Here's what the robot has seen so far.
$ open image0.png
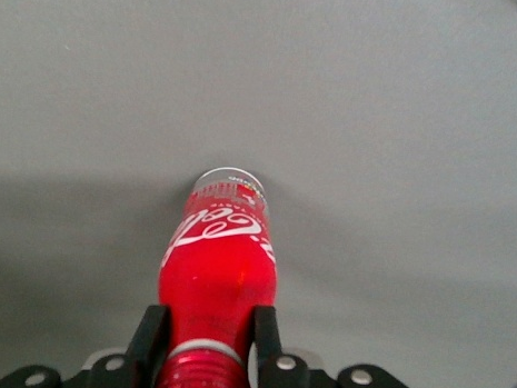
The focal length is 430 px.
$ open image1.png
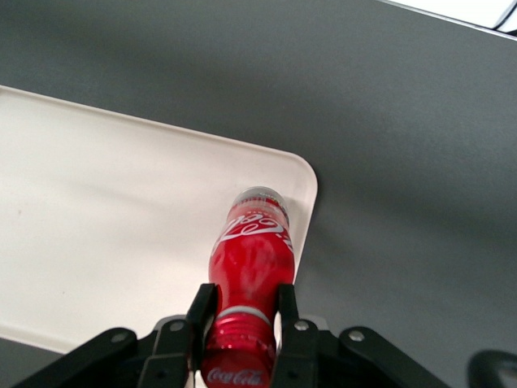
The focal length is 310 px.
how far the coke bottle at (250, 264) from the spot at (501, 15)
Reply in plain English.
Measured in 3D, the distance from the coke bottle at (250, 264) to the spot at (501, 15) is 36.7 cm.
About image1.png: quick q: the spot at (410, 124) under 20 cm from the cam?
no
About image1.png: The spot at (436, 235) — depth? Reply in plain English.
The range from the camera to the spot at (436, 235) is 32.8 cm.
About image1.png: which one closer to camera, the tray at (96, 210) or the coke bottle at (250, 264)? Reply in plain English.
Looking at the tray at (96, 210) and the coke bottle at (250, 264), the camera sits closer to the coke bottle.
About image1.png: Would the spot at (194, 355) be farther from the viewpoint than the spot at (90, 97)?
no
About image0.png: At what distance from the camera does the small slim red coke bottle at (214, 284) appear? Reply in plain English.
The small slim red coke bottle at (214, 284) has a depth from the camera of 14.6 cm.
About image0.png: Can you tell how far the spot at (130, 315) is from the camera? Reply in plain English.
From where the picture was taken, the spot at (130, 315) is about 32.9 cm away.
